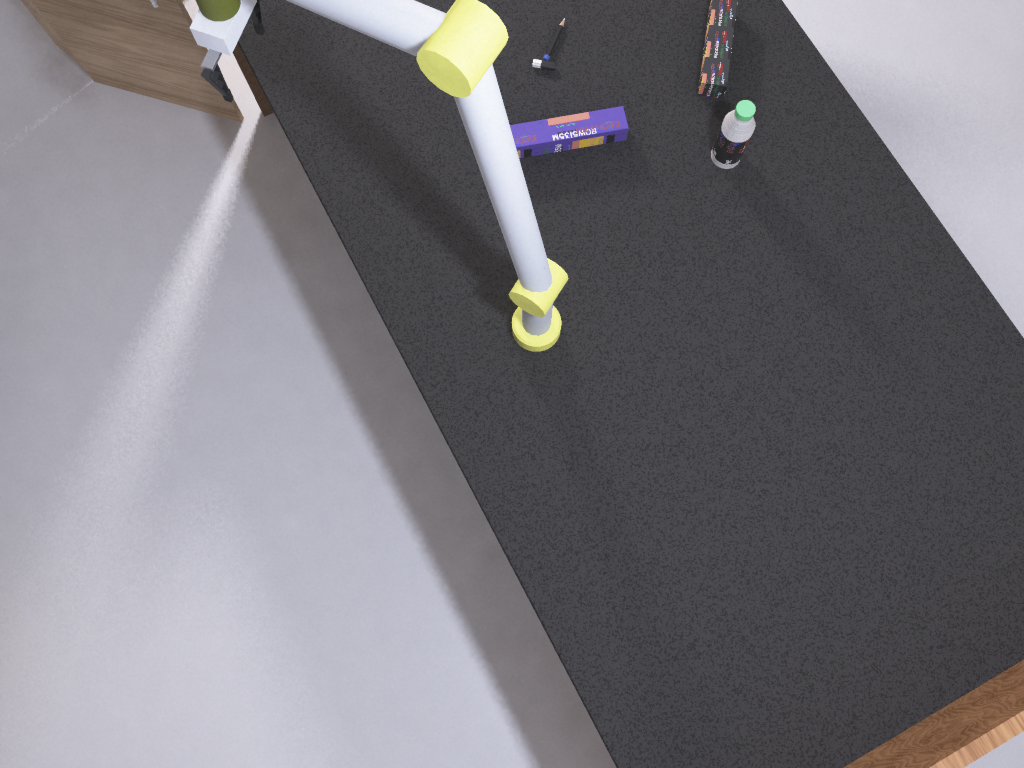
Query: Could you tell me how far apart the box @ 570,132 and the bottle @ 734,135 really are?
Result: 0.27m
Query: Along the viewing direction, how far away is the bottle @ 734,135?
Result: 1.46m
Query: I'd like the distance from the camera to the box @ 570,132.
Result: 1.54m
Query: How far does the camera sit from point 510,225?
Result: 1.11m
Query: How far away does point 439,1 sit from the point where this was shot?
Result: 1.66m
Query: Please tell me the depth of point 819,34 as seen from the camera.
Result: 2.46m
